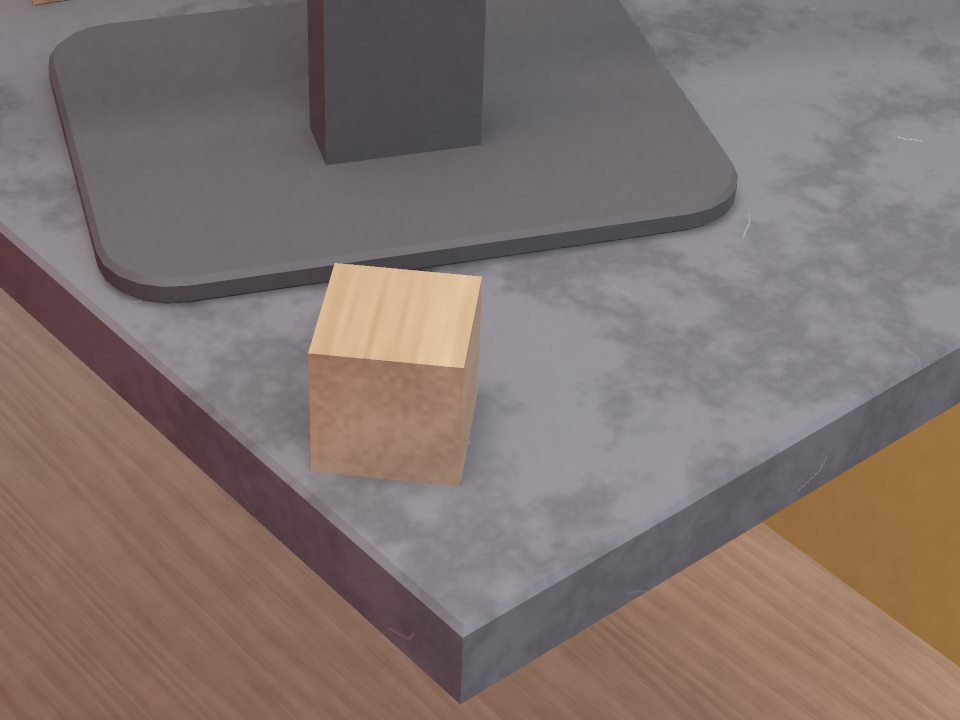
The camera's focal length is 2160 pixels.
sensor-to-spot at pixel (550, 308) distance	27 inches
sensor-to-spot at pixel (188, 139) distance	29 inches
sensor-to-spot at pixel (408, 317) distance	24 inches
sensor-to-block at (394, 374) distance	24 inches
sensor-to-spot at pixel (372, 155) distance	29 inches
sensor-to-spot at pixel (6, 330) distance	79 inches
